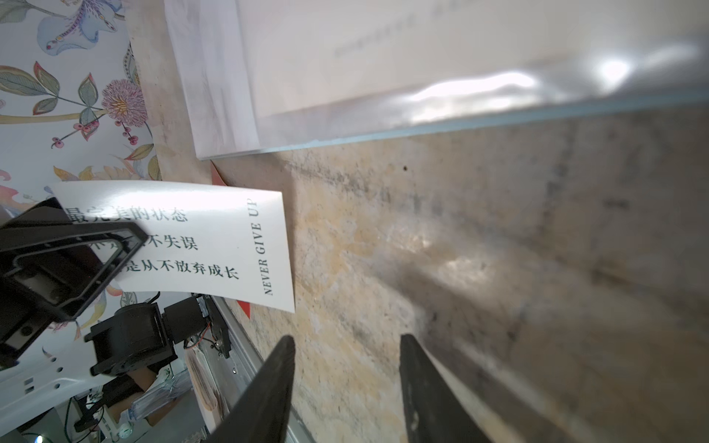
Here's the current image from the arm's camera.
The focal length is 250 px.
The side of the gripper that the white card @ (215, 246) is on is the left.
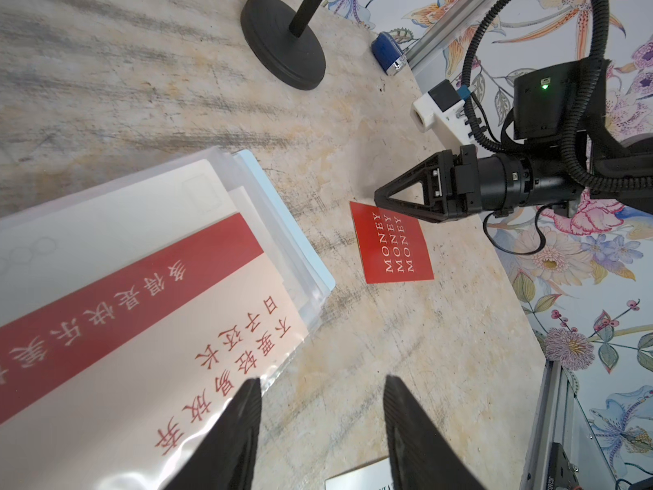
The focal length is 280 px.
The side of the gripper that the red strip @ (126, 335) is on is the left.
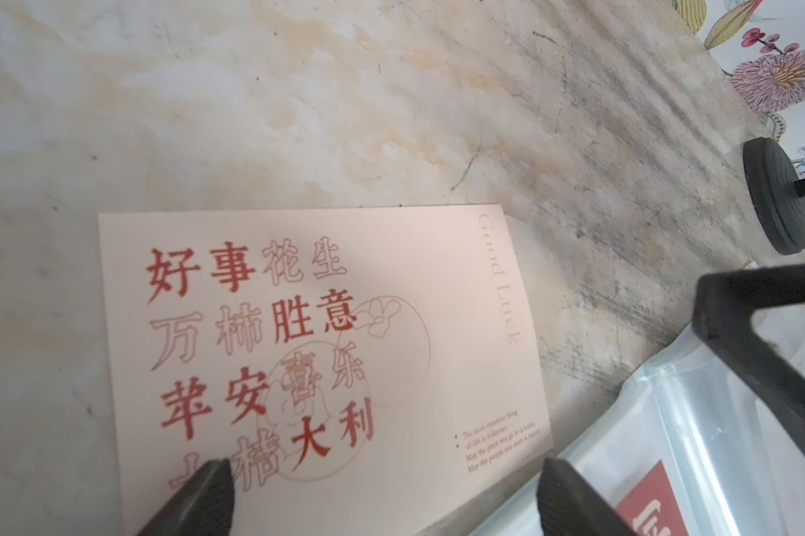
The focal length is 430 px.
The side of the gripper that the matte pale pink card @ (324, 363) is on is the left.
